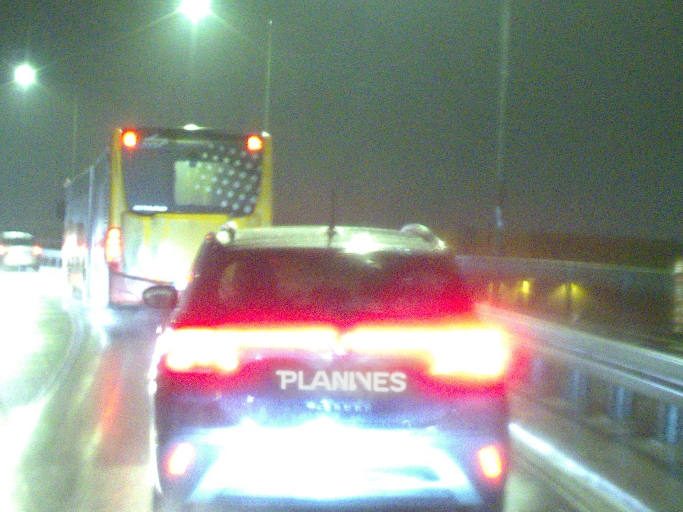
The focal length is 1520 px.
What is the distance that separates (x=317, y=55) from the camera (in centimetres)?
646

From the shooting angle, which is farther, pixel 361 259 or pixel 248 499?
pixel 361 259

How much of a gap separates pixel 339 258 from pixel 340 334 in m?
0.39

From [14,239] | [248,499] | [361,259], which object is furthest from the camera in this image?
[14,239]

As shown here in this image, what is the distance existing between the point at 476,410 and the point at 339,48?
162cm

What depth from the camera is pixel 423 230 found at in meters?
6.76

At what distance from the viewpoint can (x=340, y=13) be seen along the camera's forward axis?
620 cm

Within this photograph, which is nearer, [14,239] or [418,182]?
[418,182]

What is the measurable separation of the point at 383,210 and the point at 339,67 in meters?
0.63

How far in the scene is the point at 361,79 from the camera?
6424 mm

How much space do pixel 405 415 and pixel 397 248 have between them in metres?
0.71

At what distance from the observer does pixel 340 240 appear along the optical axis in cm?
651

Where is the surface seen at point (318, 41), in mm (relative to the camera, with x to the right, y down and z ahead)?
(-92, -855, 6092)

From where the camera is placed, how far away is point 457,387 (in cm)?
636

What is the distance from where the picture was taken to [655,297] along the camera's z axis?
19.9m

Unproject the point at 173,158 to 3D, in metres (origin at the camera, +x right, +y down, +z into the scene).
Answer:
(-2.49, -1.43, 22.57)

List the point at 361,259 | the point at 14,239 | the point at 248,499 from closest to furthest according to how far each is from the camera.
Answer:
the point at 248,499 → the point at 361,259 → the point at 14,239

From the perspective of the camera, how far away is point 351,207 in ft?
21.0

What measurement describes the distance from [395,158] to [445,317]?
0.69m

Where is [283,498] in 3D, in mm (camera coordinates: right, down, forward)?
(-237, 985, 6212)

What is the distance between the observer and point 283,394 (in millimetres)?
6278

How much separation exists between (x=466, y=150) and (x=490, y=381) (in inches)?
38.3
